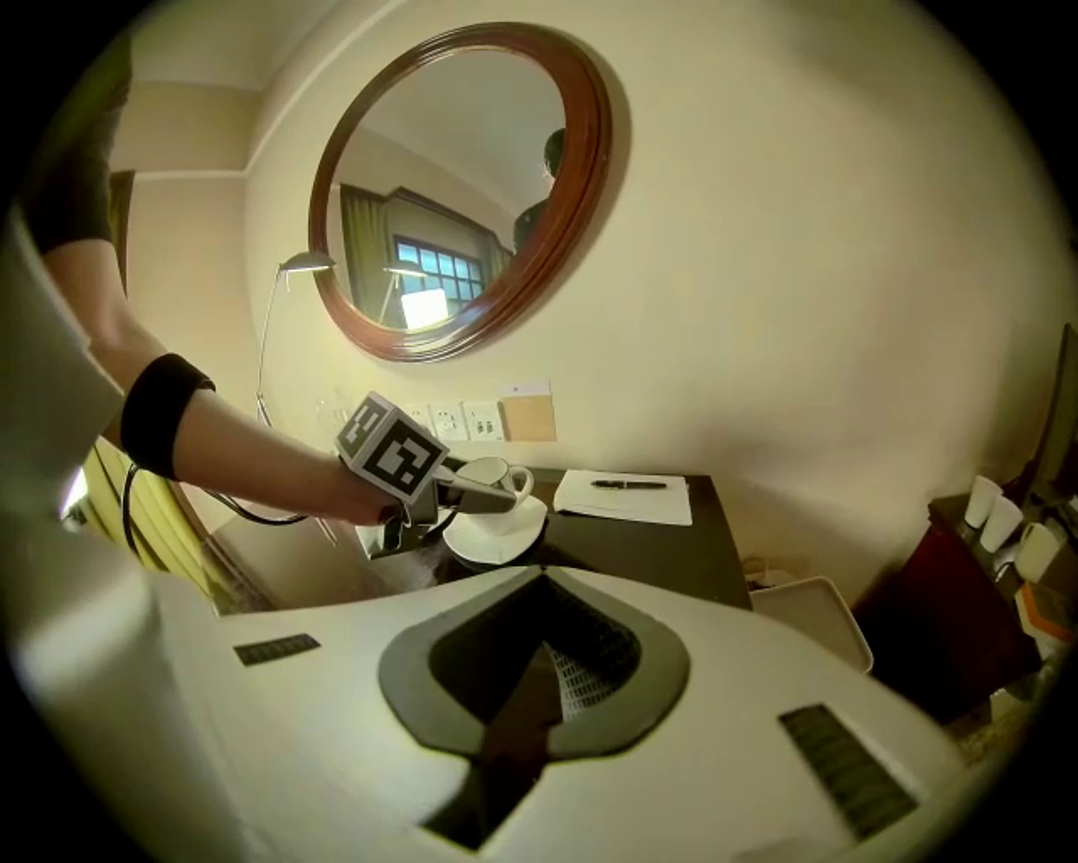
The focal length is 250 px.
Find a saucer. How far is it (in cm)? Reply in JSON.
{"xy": [474, 543], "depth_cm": 33.4}
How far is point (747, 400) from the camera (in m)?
0.337
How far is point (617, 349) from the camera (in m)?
0.381
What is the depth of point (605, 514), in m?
0.358
